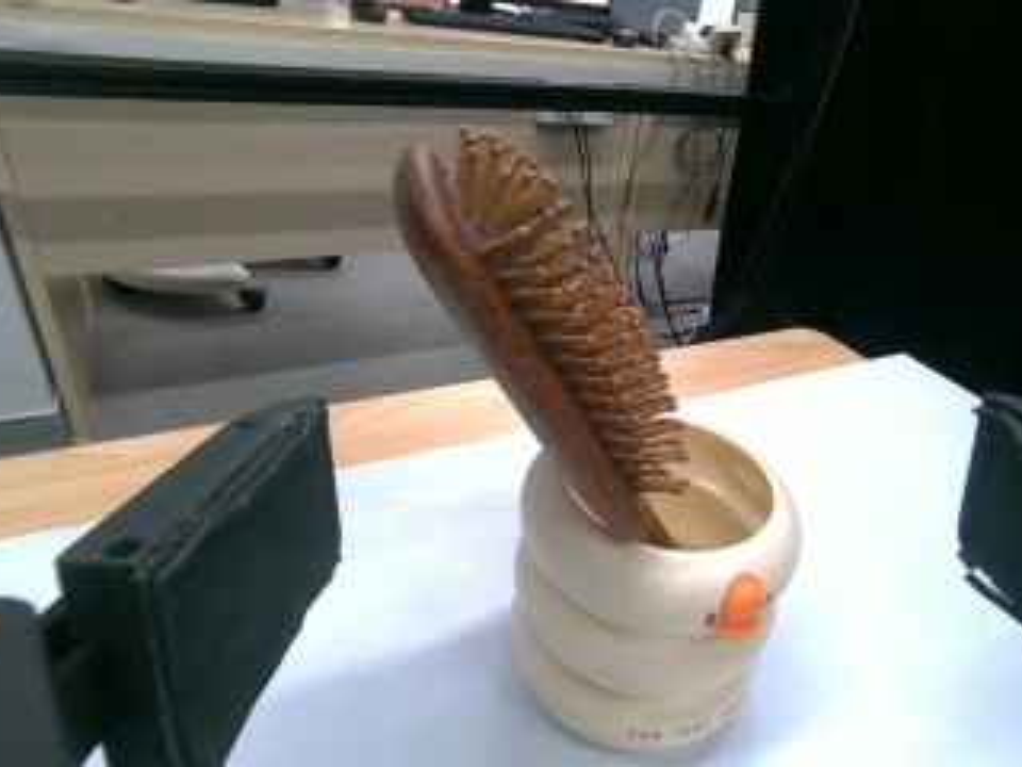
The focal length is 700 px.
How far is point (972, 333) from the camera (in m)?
1.354
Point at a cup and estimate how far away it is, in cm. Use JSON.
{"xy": [649, 615], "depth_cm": 22.1}
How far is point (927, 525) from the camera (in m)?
0.404
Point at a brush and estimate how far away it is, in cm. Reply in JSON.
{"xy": [538, 321], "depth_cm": 16.7}
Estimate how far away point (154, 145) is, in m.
1.147
